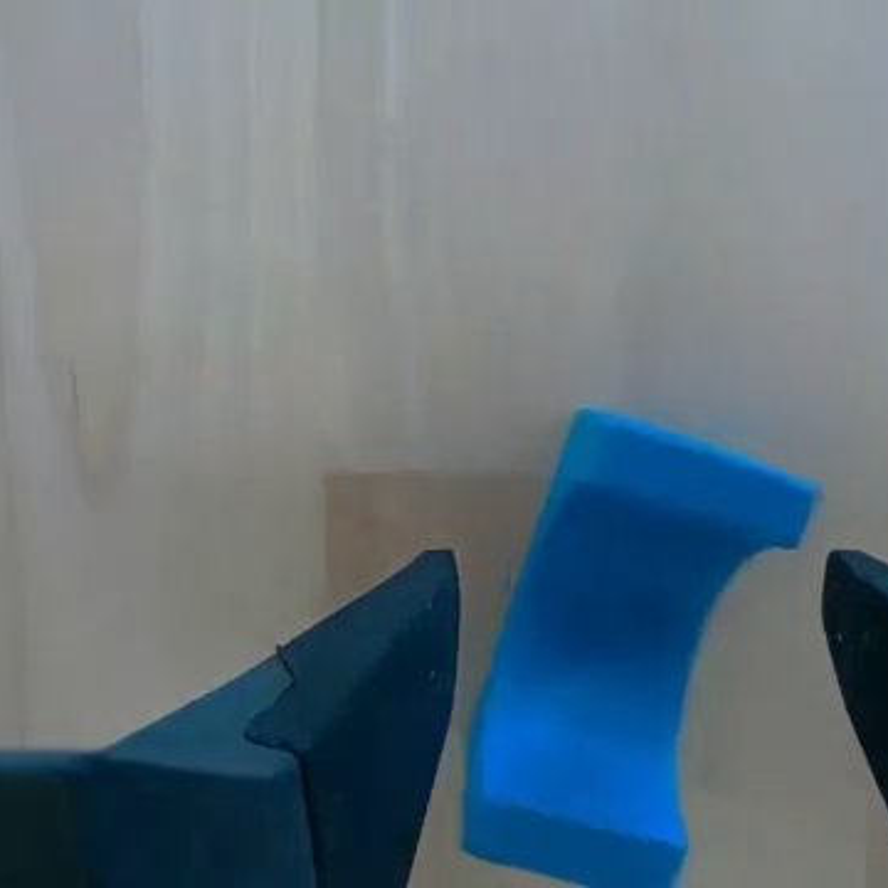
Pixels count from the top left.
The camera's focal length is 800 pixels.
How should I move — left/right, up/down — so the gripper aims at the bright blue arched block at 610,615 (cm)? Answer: left by 0.2 centimeters / down by 0.7 centimeters
